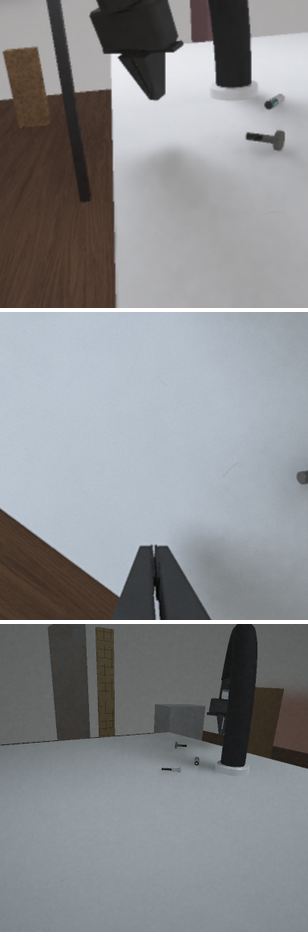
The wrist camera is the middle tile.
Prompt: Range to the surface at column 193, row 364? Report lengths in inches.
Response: roughly 6.9 in

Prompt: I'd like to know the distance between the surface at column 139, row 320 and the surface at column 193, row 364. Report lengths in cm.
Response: roughly 4.9 cm

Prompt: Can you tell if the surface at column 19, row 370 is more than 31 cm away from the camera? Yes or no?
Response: no

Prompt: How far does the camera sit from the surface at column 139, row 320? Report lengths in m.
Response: roughly 0.166 m

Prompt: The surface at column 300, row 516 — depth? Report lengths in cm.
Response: roughly 20.9 cm

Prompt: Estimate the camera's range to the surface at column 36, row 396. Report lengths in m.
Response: roughly 0.167 m

